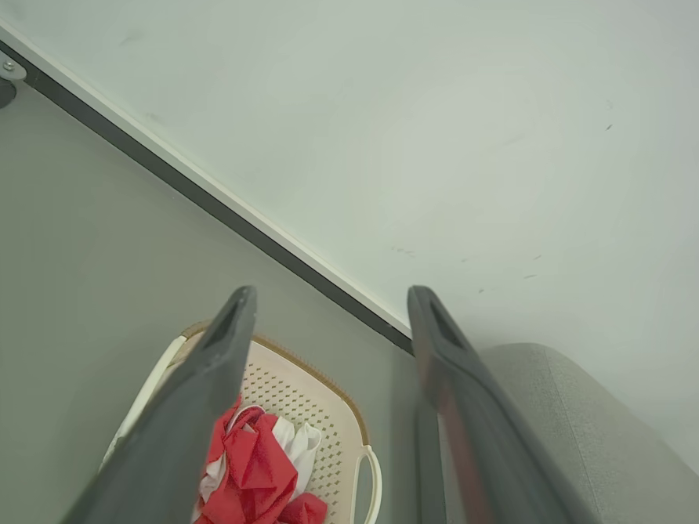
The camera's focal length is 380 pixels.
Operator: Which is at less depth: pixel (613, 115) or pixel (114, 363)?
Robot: pixel (114, 363)
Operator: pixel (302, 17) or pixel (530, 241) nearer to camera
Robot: pixel (302, 17)
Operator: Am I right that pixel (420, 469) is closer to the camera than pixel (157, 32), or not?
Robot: no
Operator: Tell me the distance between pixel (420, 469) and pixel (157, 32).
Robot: 89.2 centimetres
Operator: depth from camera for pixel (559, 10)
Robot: 51.0 centimetres
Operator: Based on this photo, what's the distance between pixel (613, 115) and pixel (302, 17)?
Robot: 47.4 centimetres
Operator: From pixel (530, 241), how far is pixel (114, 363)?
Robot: 71.6 centimetres
